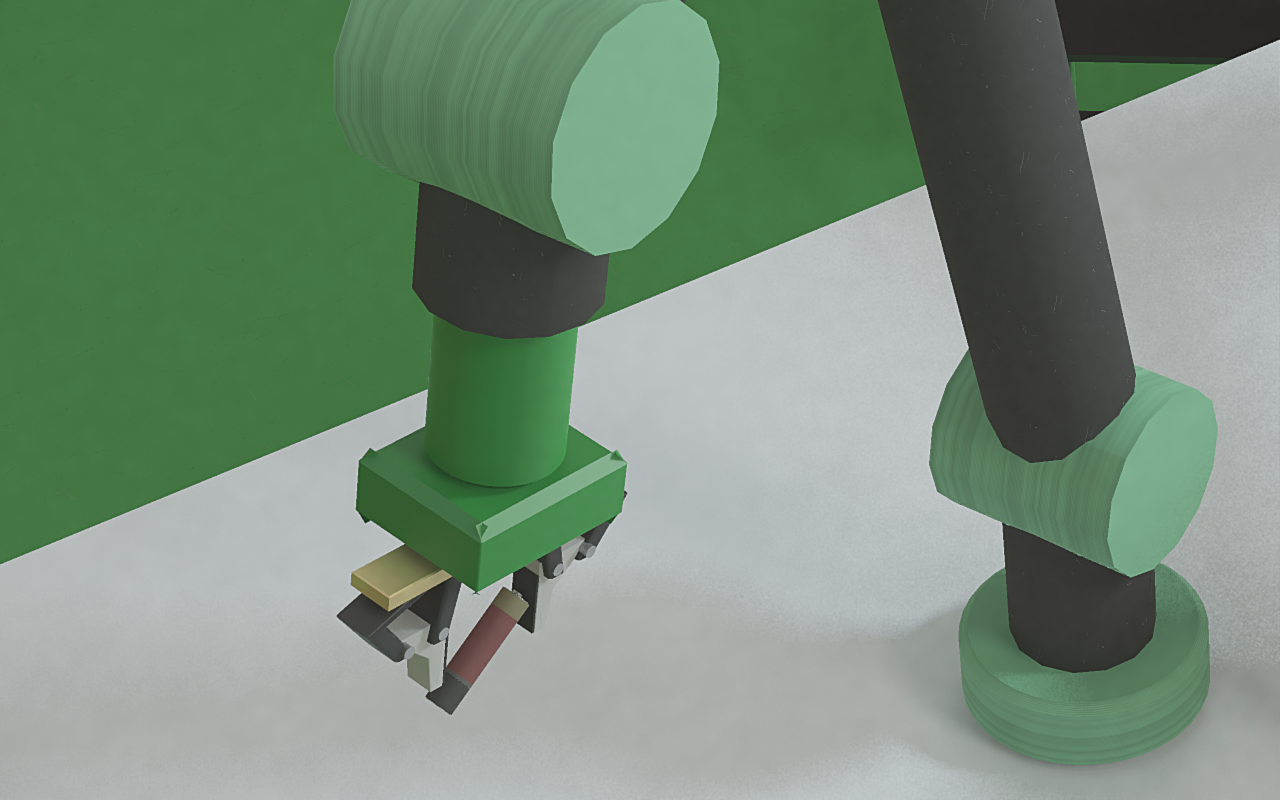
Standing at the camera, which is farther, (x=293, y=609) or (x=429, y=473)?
(x=293, y=609)

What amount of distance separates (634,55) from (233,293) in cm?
235.3

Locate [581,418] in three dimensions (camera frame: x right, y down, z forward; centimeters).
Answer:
(-2.6, 0.8, 186.3)

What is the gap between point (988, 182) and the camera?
146.1cm

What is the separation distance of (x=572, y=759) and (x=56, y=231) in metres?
1.98

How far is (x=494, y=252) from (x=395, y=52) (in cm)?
6.7

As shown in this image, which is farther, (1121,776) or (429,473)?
(1121,776)

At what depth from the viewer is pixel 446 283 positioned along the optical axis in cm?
122.2

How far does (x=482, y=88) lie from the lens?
3.839 feet

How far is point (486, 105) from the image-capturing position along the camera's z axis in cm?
116.9

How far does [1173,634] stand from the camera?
1664mm

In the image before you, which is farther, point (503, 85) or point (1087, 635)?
point (1087, 635)

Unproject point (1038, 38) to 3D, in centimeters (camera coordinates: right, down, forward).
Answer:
(13.8, -12.5, 142.3)

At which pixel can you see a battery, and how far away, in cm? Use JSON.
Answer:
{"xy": [478, 649], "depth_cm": 132.6}

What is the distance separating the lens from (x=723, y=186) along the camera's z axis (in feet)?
11.62

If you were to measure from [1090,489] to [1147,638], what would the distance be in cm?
11.6

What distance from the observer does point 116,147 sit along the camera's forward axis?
3684 millimetres

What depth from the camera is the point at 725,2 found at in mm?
3757
